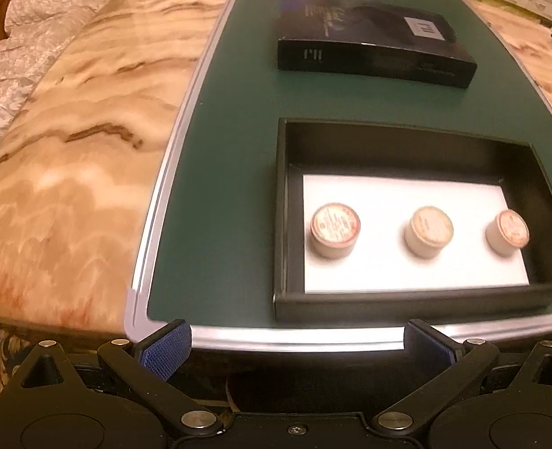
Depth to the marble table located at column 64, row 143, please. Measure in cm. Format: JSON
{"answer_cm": 37.7}
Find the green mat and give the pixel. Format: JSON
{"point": [225, 169]}
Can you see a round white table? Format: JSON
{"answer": false}
